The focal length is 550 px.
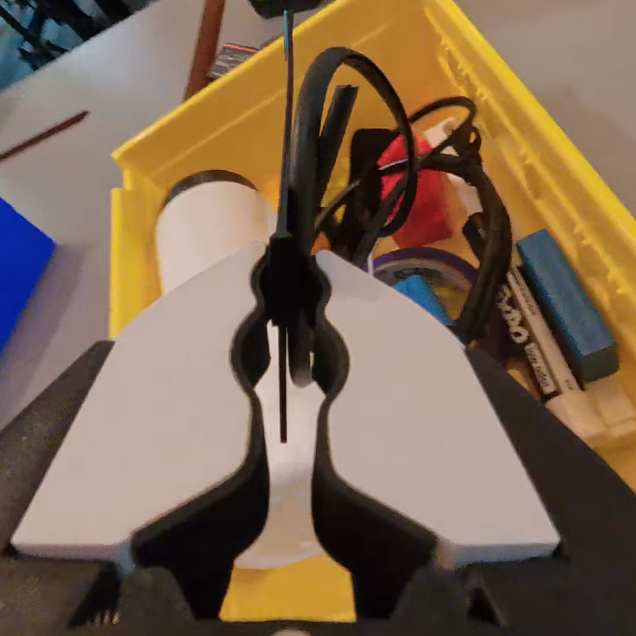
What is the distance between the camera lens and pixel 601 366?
220 mm

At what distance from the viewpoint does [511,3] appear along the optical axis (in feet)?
1.253

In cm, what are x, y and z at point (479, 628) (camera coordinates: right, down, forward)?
(1.5, 2.9, 5.5)

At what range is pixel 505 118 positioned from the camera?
0.241 metres

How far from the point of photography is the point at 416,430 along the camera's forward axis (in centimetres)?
8.0

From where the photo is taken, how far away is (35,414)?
0.080m

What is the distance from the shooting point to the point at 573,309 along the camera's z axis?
220 mm

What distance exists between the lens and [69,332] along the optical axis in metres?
0.444

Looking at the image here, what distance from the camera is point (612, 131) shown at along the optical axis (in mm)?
304

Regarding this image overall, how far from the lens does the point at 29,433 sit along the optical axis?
0.254 feet
